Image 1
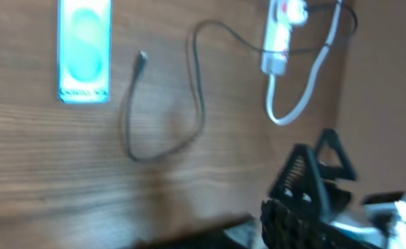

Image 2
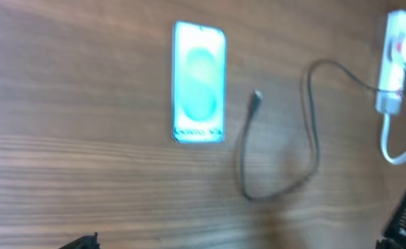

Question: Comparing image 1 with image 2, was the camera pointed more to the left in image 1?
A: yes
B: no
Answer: B: no

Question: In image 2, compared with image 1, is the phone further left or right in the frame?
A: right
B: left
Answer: A: right

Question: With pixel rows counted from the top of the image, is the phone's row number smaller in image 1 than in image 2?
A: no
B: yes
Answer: B: yes

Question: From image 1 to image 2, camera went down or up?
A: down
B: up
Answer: B: up

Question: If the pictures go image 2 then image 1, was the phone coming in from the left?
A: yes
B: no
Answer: B: no

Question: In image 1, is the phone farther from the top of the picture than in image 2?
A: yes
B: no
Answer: B: no

